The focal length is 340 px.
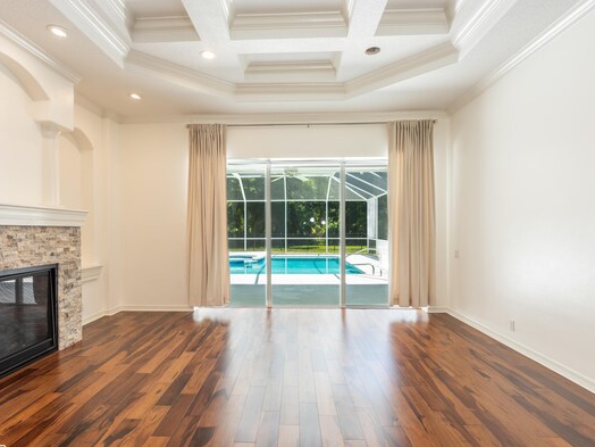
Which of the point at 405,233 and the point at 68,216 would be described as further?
the point at 405,233

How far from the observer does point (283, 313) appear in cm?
470

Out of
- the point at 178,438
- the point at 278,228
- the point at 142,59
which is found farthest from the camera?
the point at 278,228

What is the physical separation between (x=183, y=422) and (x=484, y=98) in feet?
14.4

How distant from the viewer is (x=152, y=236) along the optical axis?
15.8ft

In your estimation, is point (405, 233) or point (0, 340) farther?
point (405, 233)

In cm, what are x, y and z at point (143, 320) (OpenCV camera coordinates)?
(-203, 127, 433)

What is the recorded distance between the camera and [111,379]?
8.55 feet

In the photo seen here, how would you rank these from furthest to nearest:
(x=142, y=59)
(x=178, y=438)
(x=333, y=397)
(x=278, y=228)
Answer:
(x=278, y=228) → (x=142, y=59) → (x=333, y=397) → (x=178, y=438)

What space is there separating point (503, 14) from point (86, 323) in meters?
5.31

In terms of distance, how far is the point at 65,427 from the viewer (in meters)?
1.96

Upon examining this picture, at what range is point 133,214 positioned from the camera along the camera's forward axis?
190 inches

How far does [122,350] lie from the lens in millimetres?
3228

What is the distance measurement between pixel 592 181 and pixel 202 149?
4190 mm

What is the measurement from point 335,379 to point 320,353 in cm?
56

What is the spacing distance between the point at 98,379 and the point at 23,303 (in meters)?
1.06

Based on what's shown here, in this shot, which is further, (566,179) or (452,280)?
(452,280)

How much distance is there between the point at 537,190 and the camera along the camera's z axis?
10.4ft

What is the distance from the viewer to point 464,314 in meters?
4.45

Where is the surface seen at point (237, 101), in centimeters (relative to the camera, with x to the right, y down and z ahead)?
(-78, -156, 436)

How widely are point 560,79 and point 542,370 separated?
2.42m

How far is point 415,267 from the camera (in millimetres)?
4833

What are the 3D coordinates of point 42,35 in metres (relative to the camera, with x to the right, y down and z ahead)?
(-2.16, -1.58, 2.78)
